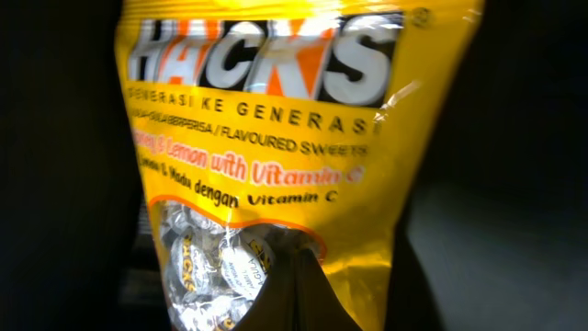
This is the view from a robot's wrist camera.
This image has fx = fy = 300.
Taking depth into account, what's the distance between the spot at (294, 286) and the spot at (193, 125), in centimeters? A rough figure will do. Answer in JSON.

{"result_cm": 6}

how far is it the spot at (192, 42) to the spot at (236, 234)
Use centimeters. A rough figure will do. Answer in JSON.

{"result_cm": 6}

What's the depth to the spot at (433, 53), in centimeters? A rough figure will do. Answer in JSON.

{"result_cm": 9}

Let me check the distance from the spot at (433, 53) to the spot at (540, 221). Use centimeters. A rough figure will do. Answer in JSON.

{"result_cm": 6}

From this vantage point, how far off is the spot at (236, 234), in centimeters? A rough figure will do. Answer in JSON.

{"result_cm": 9}

